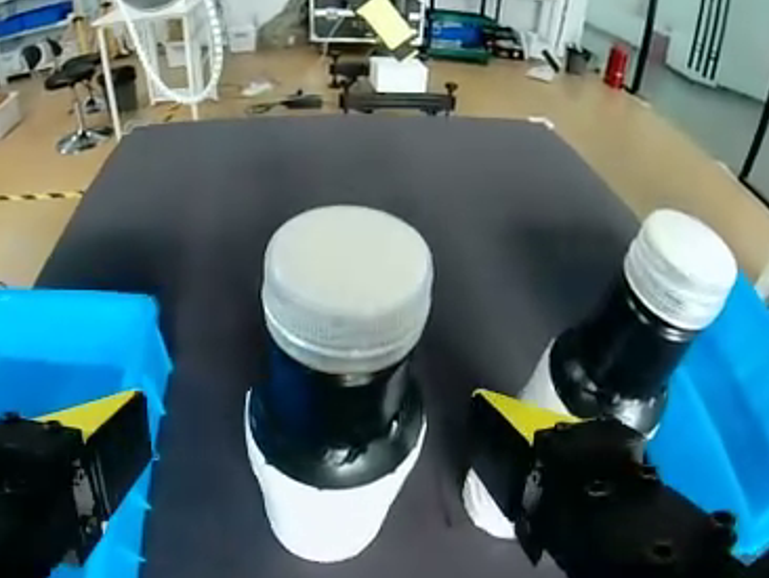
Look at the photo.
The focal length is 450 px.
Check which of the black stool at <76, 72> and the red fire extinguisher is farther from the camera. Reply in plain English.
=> In this photo, of the black stool at <76, 72> and the red fire extinguisher, the more distant one is the red fire extinguisher.
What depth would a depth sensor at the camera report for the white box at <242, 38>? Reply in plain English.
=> The depth of the white box at <242, 38> is 353.3 cm.
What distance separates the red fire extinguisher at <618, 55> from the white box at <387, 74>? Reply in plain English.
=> The estimated distance from the white box at <387, 74> to the red fire extinguisher at <618, 55> is 267.0 cm.
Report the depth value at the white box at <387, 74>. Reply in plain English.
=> The z-distance from the camera to the white box at <387, 74> is 231.1 cm.
